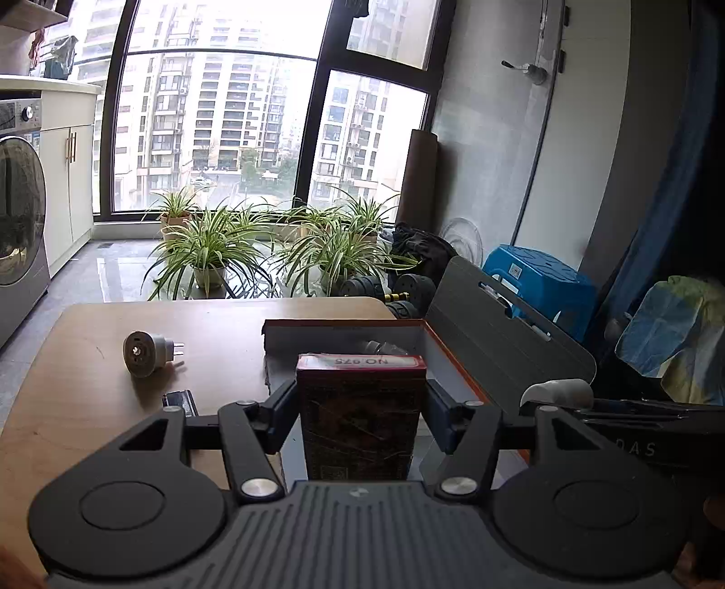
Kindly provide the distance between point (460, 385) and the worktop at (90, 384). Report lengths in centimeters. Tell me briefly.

Just about 45.3cm.

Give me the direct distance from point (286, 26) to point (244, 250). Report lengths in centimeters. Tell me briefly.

Estimated: 133.6cm.

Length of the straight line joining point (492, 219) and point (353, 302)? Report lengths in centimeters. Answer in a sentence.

My estimate is 109.4cm.

